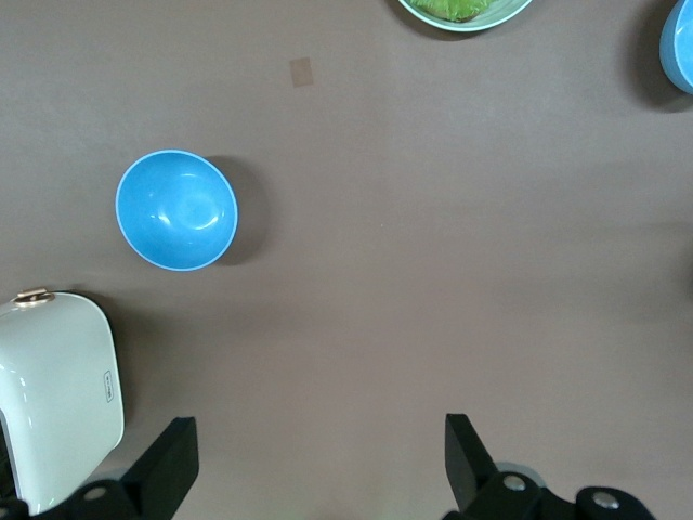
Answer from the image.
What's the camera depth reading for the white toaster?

450 mm

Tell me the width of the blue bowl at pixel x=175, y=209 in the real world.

136 mm

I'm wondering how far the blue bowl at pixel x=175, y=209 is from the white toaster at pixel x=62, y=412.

254 mm

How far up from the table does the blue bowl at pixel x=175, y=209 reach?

54 mm

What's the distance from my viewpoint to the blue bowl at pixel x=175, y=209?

508 mm

